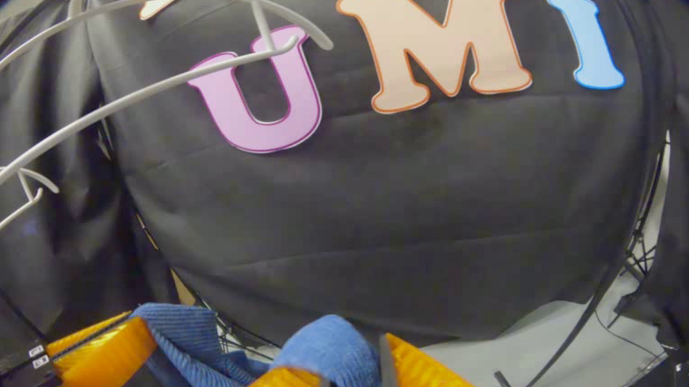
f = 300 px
depth at pixel <203, 295>	826 mm
pixel <136, 124> observed depth	590 mm
range to pixel <322, 198>	631 mm
pixel <507, 256> compared to pixel <481, 306>, nearer	pixel <507, 256>
